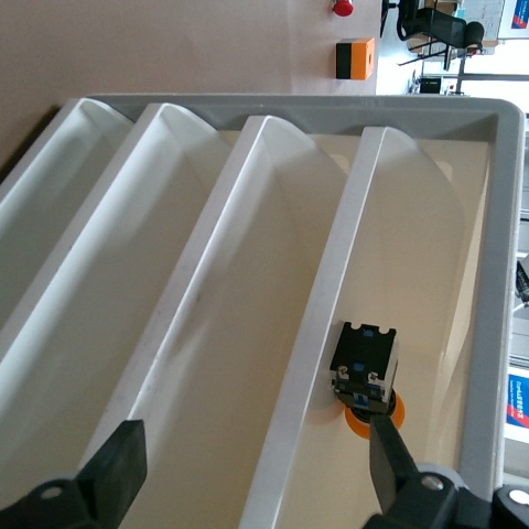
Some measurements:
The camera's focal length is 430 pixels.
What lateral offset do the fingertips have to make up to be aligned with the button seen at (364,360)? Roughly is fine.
0.05 metres to the right.
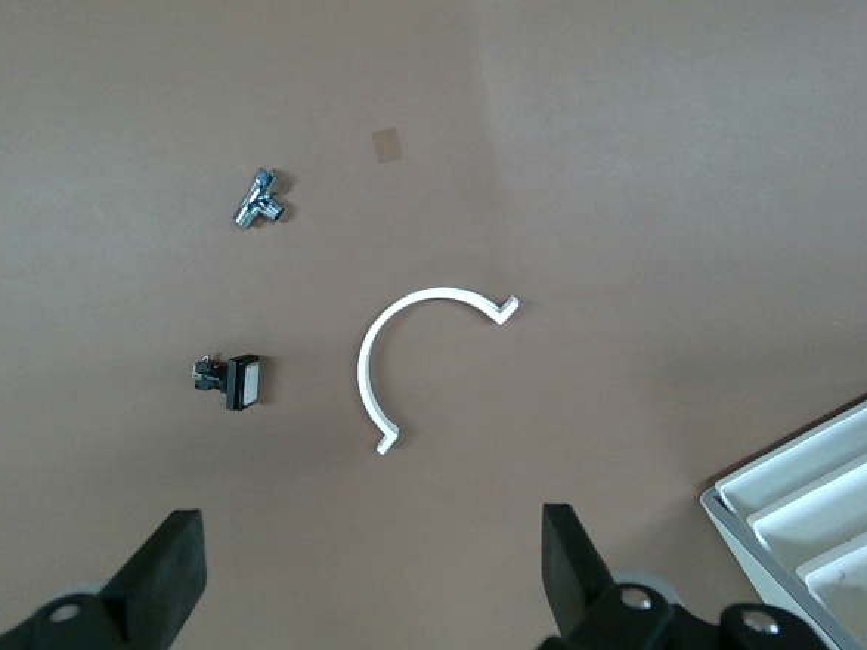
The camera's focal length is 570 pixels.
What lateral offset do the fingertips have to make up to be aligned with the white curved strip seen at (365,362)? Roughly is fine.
0.04 metres to the left.
